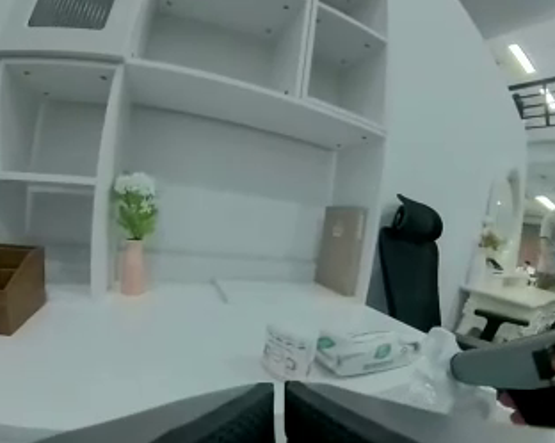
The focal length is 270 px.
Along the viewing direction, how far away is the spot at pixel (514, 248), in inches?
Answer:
Approximately 69 inches.
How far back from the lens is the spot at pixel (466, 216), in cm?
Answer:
That's 134 centimetres.
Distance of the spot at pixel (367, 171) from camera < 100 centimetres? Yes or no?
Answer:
Yes.
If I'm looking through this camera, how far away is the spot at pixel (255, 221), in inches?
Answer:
I'd estimate 34 inches.
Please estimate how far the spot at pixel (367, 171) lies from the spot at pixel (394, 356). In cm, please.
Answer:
~58 centimetres
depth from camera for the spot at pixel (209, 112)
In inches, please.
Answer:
I'd estimate 29 inches.
